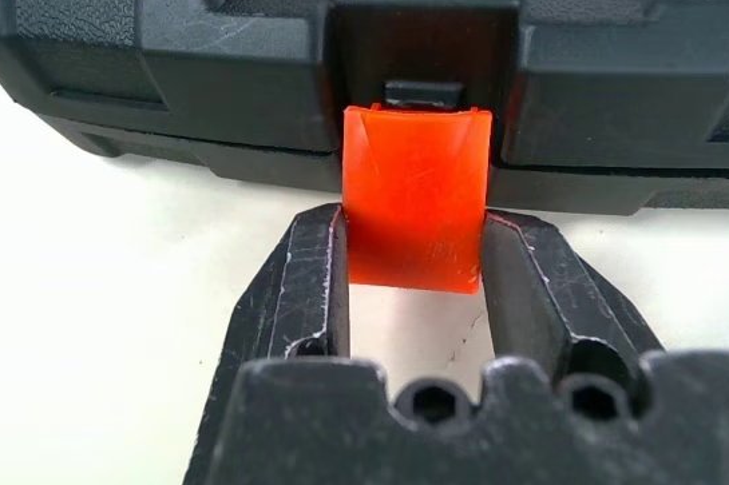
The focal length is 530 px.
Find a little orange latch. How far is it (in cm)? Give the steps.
Pixel: (415, 166)
Endpoints: (406, 286), (418, 111)
Apparent span = √((418 - 406)² + (286 - 111)²) = 175 px
Actual span ≈ 3.5 cm
Distance from the camera = focal length × actual span / apparent span = 530 × 3.5 / 175 = 10.6 cm
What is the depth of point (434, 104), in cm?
10.8
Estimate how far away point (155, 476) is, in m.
0.118
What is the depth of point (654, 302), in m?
0.127
